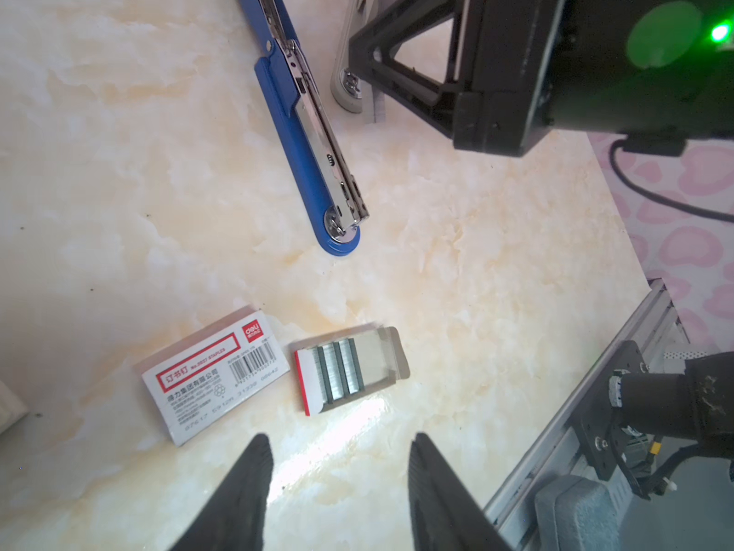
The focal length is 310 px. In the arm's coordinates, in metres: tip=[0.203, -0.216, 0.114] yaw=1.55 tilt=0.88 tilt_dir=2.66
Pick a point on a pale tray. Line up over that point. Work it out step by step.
Pale tray: at (386, 352)
Where the gripper would land: (249, 415)
Error right in the image ≈ 0.100 m
Error up in the image ≈ 0.036 m
Image right, in the arm's axes = (cos(yaw), sin(yaw)) = (cos(1.55), sin(1.55)) = (0.021, 1.000)
Image up, in the arm's axes = (-sin(yaw), cos(yaw)) = (-1.000, 0.021)
Move = error right × image right + error up × image up = 0.100 × (0.021, 1.000) + 0.036 × (-1.000, 0.021) = (-0.034, 0.101) m
Target = tip + move = (0.203, -0.216) + (-0.034, 0.101) = (0.169, -0.115) m
Length of the move = √((-0.034)² + 0.101²) = 0.107 m
Lined up before the move (within 0.02 m)? 0.107 ≥ 0.02, so no
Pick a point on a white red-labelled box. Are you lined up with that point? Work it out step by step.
White red-labelled box: at (216, 376)
Where the gripper would land: (249, 415)
Error right in the image ≈ -0.022 m
Error up in the image ≈ 0.021 m
Image right, in the arm's axes = (cos(yaw), sin(yaw)) = (cos(1.55), sin(1.55)) = (0.021, 1.000)
Image up, in the arm's axes = (-sin(yaw), cos(yaw)) = (-1.000, 0.021)
Move = error right × image right + error up × image up = -0.022 × (0.021, 1.000) + 0.021 × (-1.000, 0.021) = (-0.021, -0.022) m
Target = tip + move = (0.203, -0.216) + (-0.021, -0.022) = (0.182, -0.238) m
Length of the move = √((-0.021)² + (-0.022)²) = 0.030 m
Lined up (within 0.02 m)? 0.030 ≥ 0.02, so no
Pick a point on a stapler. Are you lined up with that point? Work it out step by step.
Stapler: at (315, 143)
Where the gripper would land: (249, 415)
Error right in the image ≈ 0.026 m
Error up in the image ≈ 0.171 m
Image right, in the arm's axes = (cos(yaw), sin(yaw)) = (cos(1.55), sin(1.55)) = (0.021, 1.000)
Image up, in the arm's axes = (-sin(yaw), cos(yaw)) = (-1.000, 0.021)
Move = error right × image right + error up × image up = 0.026 × (0.021, 1.000) + 0.171 × (-1.000, 0.021) = (-0.170, 0.030) m
Target = tip + move = (0.203, -0.216) + (-0.170, 0.030) = (0.033, -0.186) m
Length of the move = √((-0.170)² + 0.030²) = 0.173 m
Lined up (within 0.02 m)? 0.173 ≥ 0.02, so no
